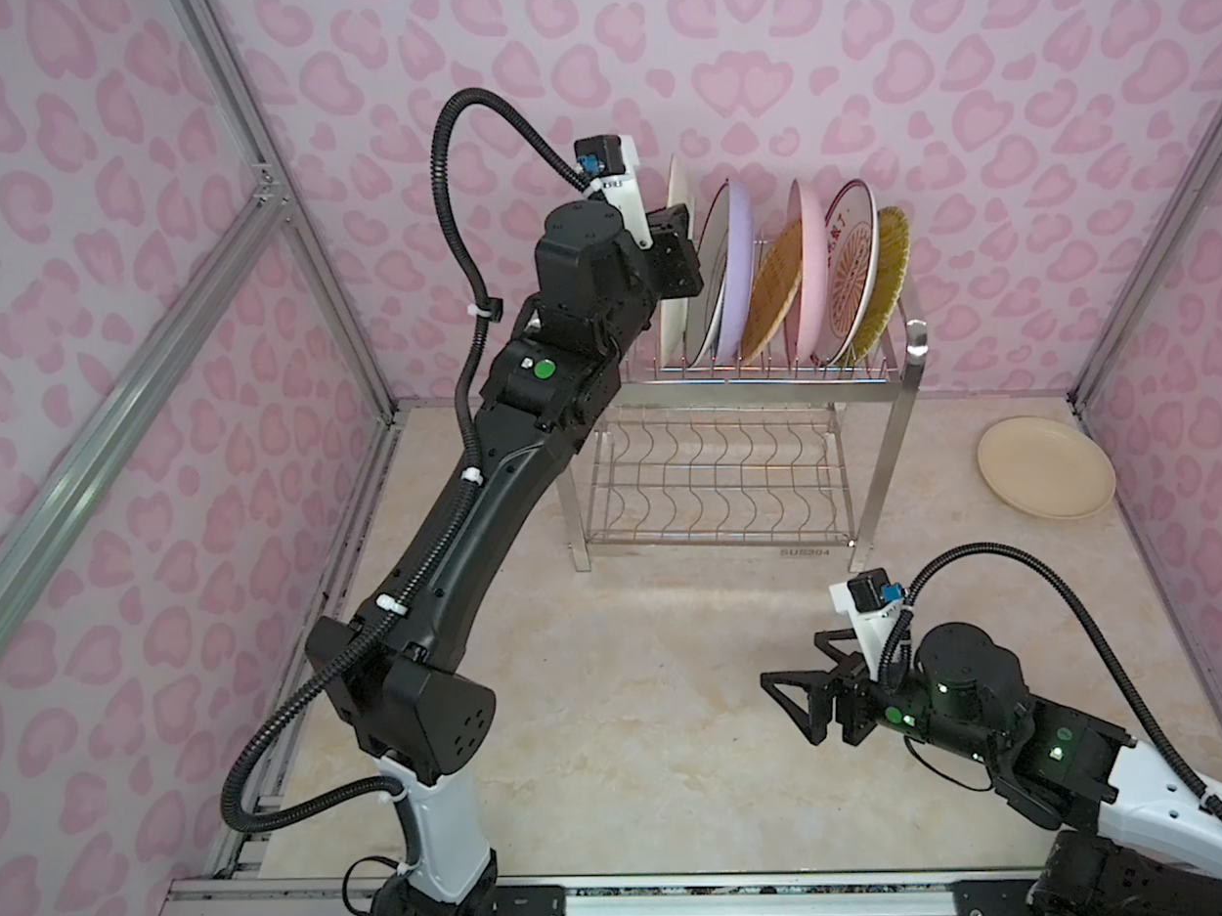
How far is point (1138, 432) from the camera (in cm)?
114.0
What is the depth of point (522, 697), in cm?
91.8
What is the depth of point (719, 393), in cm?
75.4
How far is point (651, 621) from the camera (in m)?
0.977
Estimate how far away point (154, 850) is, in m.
0.754
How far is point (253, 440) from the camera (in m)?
0.929
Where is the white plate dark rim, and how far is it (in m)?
(711, 345), 0.740 m
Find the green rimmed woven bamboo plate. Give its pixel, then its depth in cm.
(894, 260), 72.6 cm
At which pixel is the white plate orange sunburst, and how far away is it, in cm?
(850, 231), 82.3 cm
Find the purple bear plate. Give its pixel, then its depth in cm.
(741, 244), 69.9 cm
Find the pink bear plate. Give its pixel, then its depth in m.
(801, 344), 0.744 m
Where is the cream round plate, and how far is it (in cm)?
(1048, 469), 116.5 cm
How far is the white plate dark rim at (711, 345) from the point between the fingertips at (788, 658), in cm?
32.4
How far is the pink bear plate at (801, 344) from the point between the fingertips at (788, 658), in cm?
31.7
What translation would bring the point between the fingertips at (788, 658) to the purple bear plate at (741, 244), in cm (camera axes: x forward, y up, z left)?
-3.5, 40.5, 4.9
